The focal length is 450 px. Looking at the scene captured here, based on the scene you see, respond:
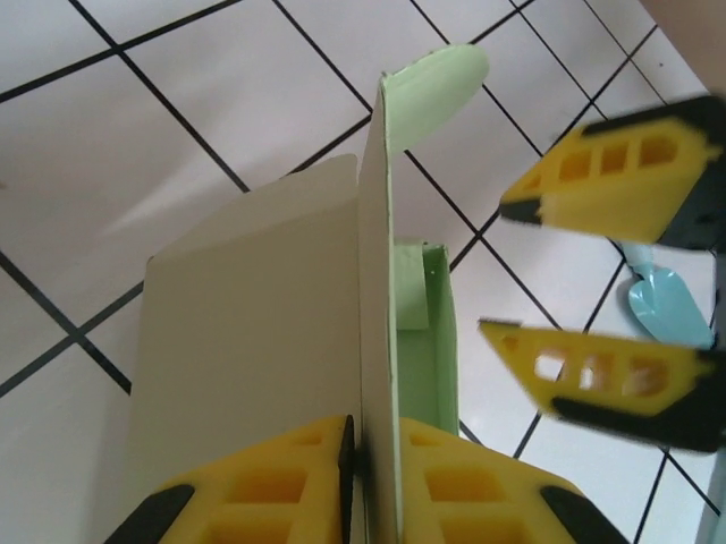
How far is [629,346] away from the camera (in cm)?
12.0

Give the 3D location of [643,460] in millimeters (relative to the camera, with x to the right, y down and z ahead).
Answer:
(186, 123, 292)

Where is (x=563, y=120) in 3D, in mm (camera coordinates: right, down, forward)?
(162, -123, 357)

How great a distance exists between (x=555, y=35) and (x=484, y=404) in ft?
1.071

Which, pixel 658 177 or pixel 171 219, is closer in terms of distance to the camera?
pixel 658 177

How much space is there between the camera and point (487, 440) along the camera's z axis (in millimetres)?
248

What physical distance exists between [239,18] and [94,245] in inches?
6.08

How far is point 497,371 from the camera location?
26.3 centimetres

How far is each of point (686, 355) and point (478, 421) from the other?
15.0cm

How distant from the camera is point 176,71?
0.229 meters

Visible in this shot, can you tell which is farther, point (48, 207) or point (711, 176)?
point (48, 207)

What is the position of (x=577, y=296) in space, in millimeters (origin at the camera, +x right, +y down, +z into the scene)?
(150, 15, 309)

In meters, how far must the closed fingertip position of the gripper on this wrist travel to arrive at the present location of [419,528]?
0.039

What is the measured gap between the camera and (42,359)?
17.3cm

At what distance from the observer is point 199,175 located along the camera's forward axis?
8.64 inches

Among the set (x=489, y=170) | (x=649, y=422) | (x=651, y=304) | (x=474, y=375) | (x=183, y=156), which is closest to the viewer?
(x=649, y=422)

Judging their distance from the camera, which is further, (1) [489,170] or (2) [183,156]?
(1) [489,170]

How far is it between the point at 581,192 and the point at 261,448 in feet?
0.412

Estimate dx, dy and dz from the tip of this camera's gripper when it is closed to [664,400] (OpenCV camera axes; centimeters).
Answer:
(7.5, -0.2, 1.8)

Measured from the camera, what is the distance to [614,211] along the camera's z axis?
0.497 feet

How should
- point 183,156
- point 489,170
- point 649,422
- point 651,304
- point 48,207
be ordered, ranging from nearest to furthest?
point 649,422
point 48,207
point 183,156
point 489,170
point 651,304

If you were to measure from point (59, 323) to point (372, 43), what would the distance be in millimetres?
242

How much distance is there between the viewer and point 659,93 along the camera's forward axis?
43.6 centimetres

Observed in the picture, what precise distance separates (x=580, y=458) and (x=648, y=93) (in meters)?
0.356

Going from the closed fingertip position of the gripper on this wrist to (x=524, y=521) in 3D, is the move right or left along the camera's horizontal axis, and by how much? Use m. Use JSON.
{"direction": "right", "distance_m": 0.020}

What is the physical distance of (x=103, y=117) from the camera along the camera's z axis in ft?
0.681

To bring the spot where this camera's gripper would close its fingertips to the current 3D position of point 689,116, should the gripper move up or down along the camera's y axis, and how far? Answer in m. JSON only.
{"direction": "up", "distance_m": 0.081}
